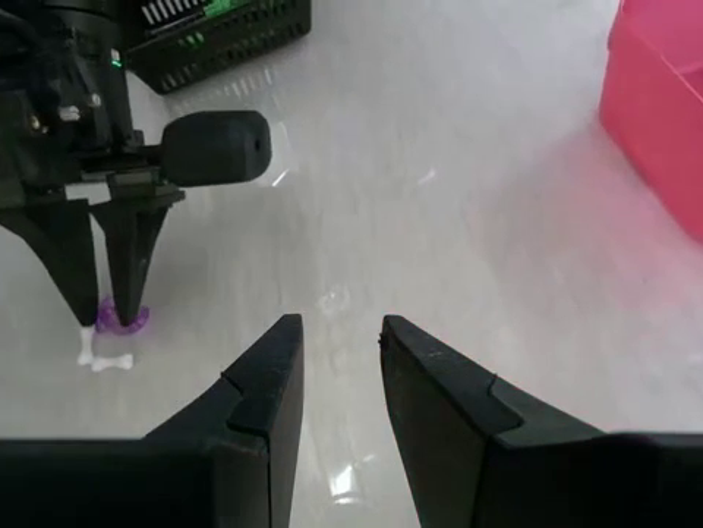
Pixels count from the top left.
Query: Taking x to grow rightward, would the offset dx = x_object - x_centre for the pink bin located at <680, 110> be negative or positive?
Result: positive
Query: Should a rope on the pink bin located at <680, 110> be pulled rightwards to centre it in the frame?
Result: no
